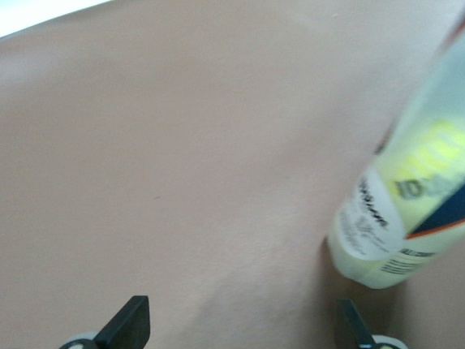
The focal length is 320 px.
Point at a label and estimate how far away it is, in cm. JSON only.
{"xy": [372, 230], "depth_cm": 20.5}
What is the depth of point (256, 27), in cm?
47.4
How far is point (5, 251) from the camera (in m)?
0.227
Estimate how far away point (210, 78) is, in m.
0.383
